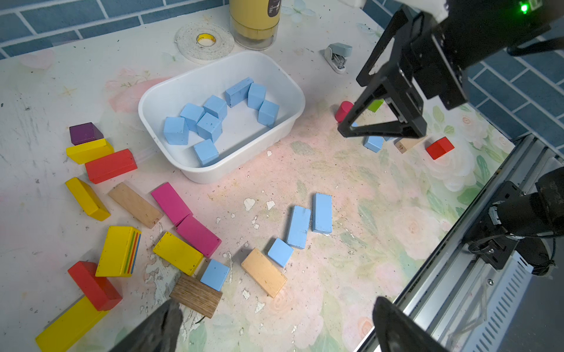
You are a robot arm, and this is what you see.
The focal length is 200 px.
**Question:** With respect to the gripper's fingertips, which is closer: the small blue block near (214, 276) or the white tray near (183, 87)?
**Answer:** the small blue block

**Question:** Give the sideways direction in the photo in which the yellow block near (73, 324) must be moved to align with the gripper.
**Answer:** right

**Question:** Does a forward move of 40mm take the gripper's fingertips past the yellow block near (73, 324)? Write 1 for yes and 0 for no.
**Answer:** 0

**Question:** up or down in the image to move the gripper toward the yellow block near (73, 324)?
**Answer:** down

